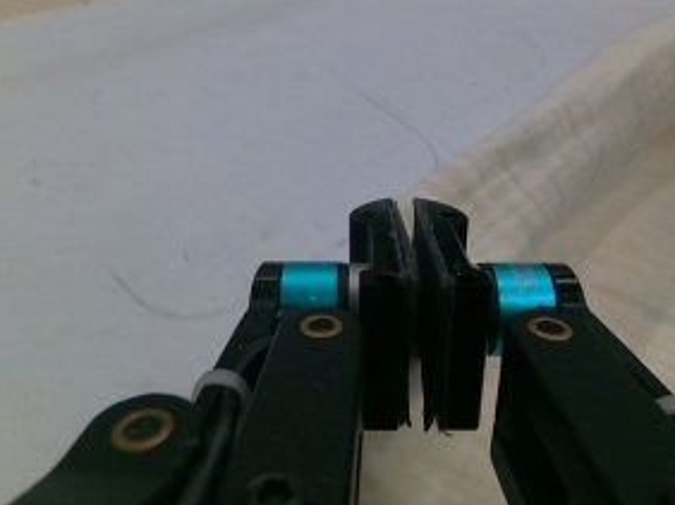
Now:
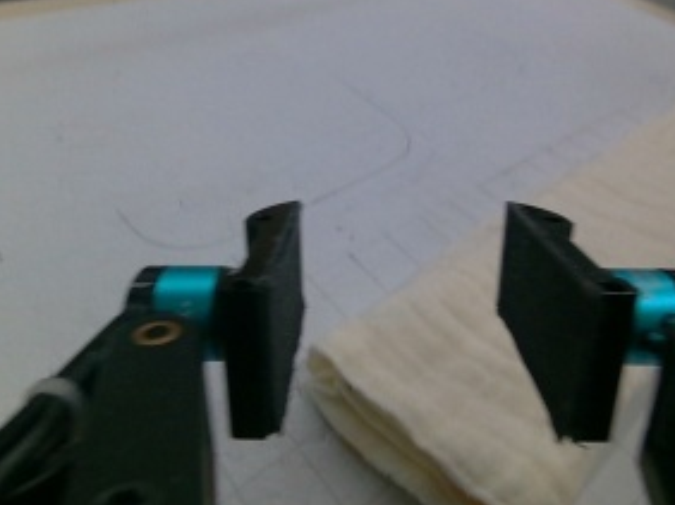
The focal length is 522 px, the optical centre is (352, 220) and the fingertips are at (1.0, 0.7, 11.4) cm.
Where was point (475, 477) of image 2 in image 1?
out of view
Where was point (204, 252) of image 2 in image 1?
[220, 320]
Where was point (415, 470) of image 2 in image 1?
out of view
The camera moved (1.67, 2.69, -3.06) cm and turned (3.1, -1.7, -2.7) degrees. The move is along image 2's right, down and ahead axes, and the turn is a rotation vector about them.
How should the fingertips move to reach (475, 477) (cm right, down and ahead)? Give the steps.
In image 1: out of view, so can't triangulate
Estimated depth ~ 12.4 cm
Right of the camera = (x - centre x) * depth / focal length = (475 - 352) * 12.4 / 522 = 2.9 cm
Down from the camera = (y - centre y) * depth / focal length = (477 - 220) * 12.4 / 522 = 6.1 cm
Offset = (right, down, depth) - fingertips = (2.9, 6.1, 12.4) - (1.0, 0.7, 11.4) = (1.9, 5.4, 1.0) cm
If I closed now, would that point be between the fingertips? no
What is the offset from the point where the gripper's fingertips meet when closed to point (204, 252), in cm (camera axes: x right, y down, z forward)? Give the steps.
In image 1: (220, 320)
Lens distortion: small
Corrected for the turn = (220, 320) rotated by (-3.1, 1.7, 2.7) degrees = (230, 343)
Disparity in y = 343 - 252 = 91 px
Pixels from centre = 343 - 220 = 123 px
Depth = (focal length * move down - pixels from centre * move ahead) / disparity = (522 * 2.69 - 123 * (-3.06)) / 91 = (1404.18 - (-376.38)) / 91 = 1780.56 / 91 = 19.6 cm
Right of the camera = (x - centre x) * depth / focal length = (204 - 352) * 19.6 / 522 = -5.6 cm
Down from the camera = (y - centre y) * depth / focal length = (252 - 220) * 19.6 / 522 = 1.2 cm
Offset = (right, down, depth) - fingertips = (-5.6, 1.2, 19.6) - (1.0, 0.7, 11.4) = (-6.6, 0.5, 8.2) cm
If I closed now, would that point be between the fingertips? no
